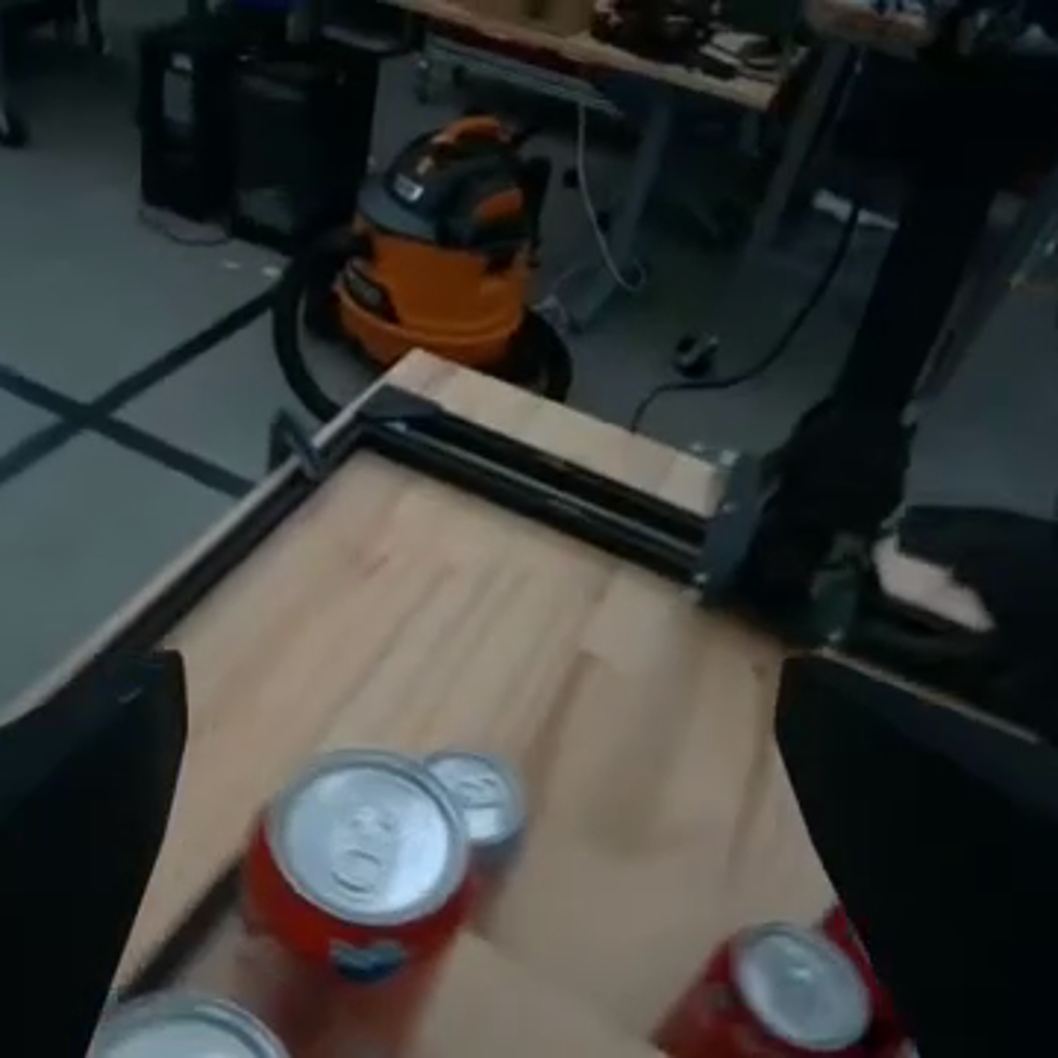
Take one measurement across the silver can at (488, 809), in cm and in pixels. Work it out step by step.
True span ≈ 5.3 cm
Edges: (462, 754), (513, 859)
Span in pixels = √((513 − 462)² + (859 − 754)²) = 117 px
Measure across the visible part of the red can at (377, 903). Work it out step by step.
True span ≈ 5.9 cm
Edges: (245, 903), (468, 903)
Span in pixels = 468 − 245 = 223 px
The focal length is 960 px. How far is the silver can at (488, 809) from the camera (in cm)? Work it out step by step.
Depth = focal length × true span / span in pixels = 960 × 5.3 / 117 = 43.5 cm
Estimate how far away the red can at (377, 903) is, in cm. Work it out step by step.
Depth = focal length × true span / span in pixels = 960 × 5.9 / 223 = 25.4 cm
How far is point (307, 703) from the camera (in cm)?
62.0
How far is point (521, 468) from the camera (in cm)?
84.3
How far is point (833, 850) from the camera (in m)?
0.096
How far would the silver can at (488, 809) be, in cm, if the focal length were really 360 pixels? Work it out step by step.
Depth = focal length × true span / span in pixels = 360 × 5.3 / 117 = 16.3 cm
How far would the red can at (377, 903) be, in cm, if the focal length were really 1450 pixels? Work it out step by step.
Depth = focal length × true span / span in pixels = 1450 × 5.9 / 223 = 38.4 cm
